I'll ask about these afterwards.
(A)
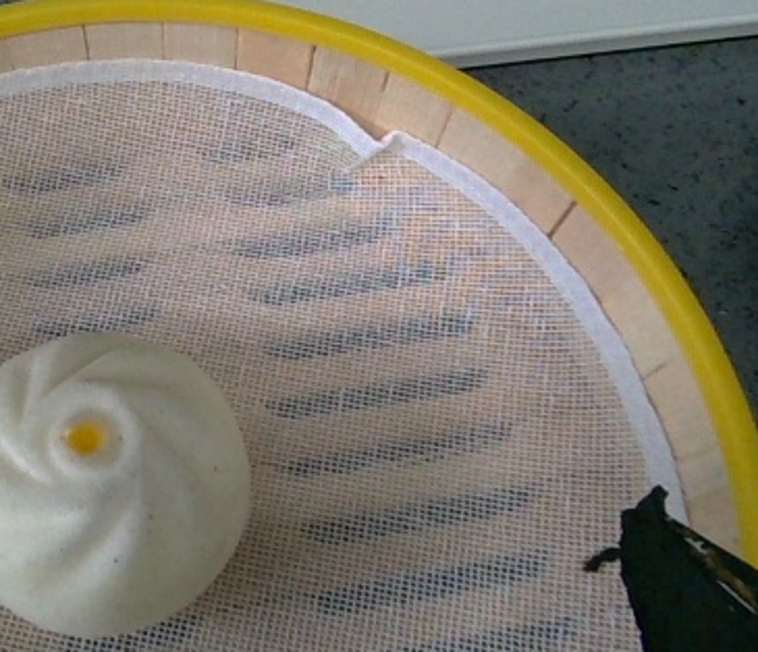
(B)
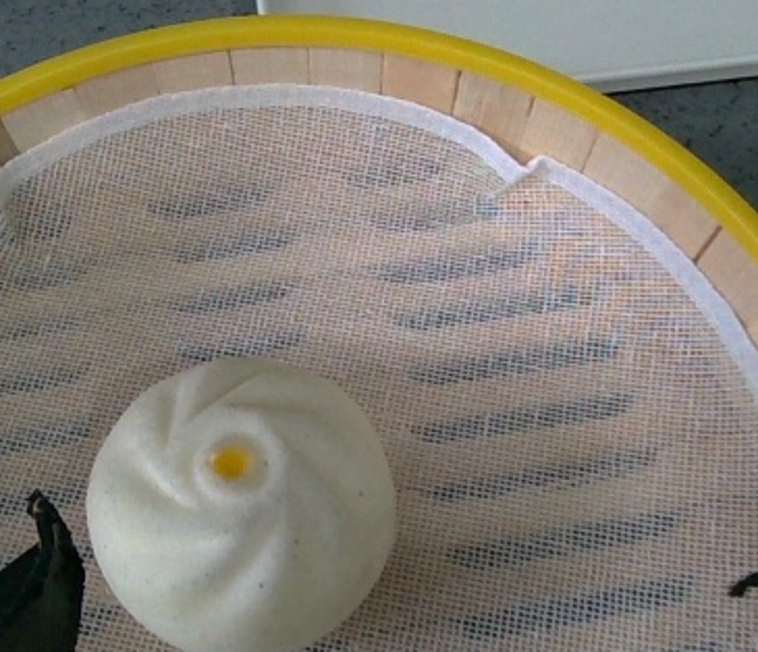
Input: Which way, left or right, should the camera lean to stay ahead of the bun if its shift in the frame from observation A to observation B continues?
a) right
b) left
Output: a)
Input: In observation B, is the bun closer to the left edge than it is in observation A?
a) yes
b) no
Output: b)
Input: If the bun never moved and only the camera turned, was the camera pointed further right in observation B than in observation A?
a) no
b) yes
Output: a)
